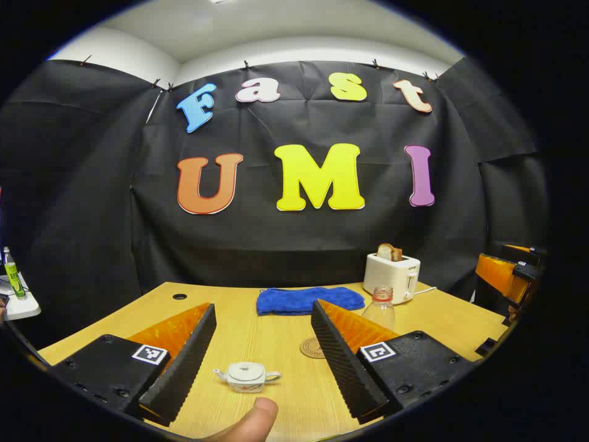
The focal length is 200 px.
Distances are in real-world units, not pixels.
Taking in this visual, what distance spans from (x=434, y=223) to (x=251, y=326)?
82.9cm

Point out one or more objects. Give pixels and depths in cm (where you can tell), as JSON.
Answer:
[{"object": "wooden counter", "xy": [267, 331], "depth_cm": 40.6}, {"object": "small white lidded teapot", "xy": [247, 376]}, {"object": "round coaster", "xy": [312, 347], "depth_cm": 33.8}]

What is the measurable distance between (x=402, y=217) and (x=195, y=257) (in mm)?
864

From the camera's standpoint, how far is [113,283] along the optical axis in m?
0.546

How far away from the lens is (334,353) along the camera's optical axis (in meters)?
0.086

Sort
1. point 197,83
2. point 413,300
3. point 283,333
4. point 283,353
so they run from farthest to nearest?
point 197,83, point 413,300, point 283,333, point 283,353

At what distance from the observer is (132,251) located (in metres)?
0.680

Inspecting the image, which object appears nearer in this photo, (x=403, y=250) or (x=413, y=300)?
(x=413, y=300)

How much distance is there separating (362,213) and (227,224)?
0.517 meters

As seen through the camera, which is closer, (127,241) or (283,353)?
(283,353)

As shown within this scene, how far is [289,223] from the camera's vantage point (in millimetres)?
717

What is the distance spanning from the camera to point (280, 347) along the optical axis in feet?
1.124

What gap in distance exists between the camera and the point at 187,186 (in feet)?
2.424

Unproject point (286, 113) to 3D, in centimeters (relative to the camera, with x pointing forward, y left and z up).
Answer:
(75.9, 1.8, 54.3)

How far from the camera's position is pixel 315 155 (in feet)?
2.417

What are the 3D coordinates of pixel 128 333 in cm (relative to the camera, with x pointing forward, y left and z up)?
(25.8, 37.5, -30.7)

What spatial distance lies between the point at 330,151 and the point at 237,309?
0.727 metres

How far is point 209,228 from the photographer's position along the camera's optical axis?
0.715 metres
